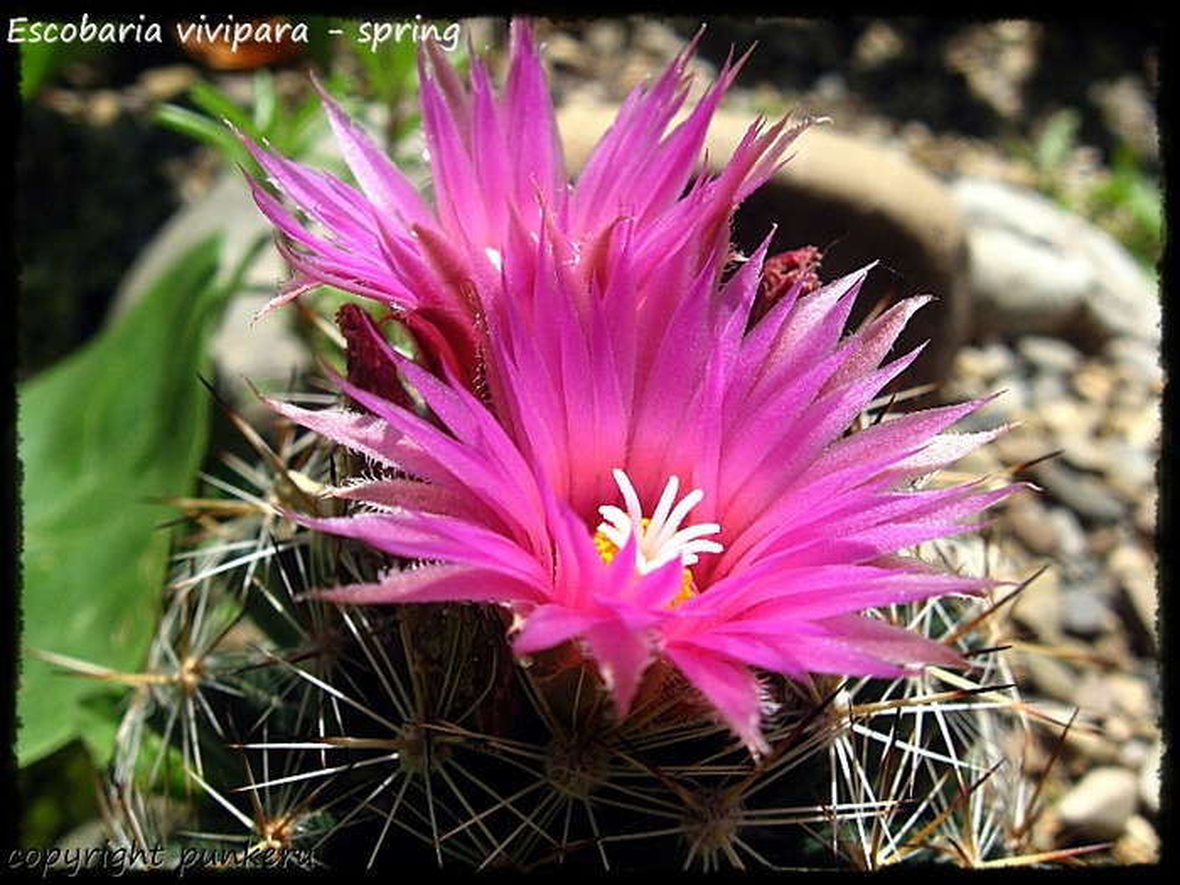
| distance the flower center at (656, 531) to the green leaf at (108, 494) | 8 centimetres |
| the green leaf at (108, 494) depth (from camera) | 17 centimetres |
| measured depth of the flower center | 10 centimetres |
